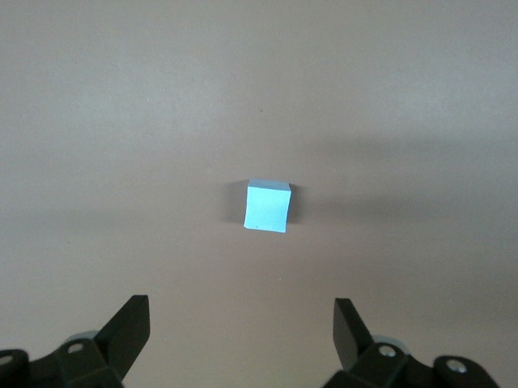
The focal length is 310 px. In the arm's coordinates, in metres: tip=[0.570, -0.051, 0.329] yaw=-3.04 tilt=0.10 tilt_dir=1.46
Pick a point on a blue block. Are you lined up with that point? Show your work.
Blue block: pixel (269, 197)
Where the gripper would land: (258, 206)
Error right in the picture ≈ 0.015 m
Error up in the picture ≈ 0.012 m
Picture right, in the arm's axes = (cos(yaw), sin(yaw)) = (cos(-3.04), sin(-3.04)) = (-0.995, -0.101)
Picture up, in the arm's axes = (-sin(yaw), cos(yaw)) = (0.101, -0.995)
Move = error right * picture right + error up * picture up = 0.015 * (-0.995, -0.101) + 0.012 * (0.101, -0.995) = (-0.014, -0.013) m
New position = tip + move = (0.570, -0.051) + (-0.014, -0.013) = (0.556, -0.064) m
Length of the move = sqrt((-0.014)^2 + (-0.013)^2) = 0.019 m
Lined up (within 0.02 m)? 0.019 < 0.02, so yes
